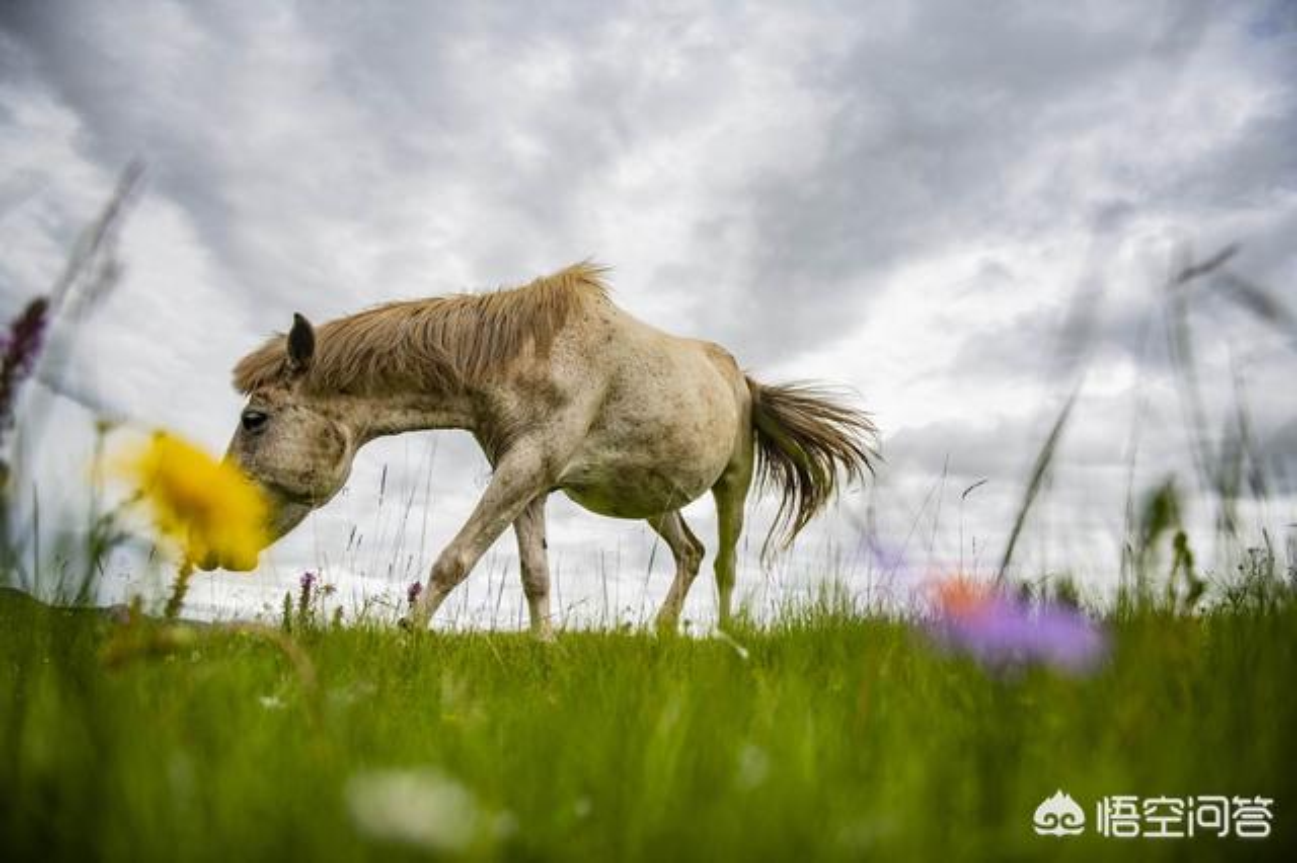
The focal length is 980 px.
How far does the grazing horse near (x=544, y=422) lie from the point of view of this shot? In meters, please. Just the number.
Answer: 3.19
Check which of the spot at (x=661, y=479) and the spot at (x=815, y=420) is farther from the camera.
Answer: spot at (x=815, y=420)
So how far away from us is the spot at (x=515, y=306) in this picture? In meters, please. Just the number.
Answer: 3.35
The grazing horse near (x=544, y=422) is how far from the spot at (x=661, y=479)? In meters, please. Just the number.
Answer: 0.59
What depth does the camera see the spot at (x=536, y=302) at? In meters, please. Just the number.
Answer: 3.36
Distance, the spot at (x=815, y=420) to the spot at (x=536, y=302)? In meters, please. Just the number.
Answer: 1.73
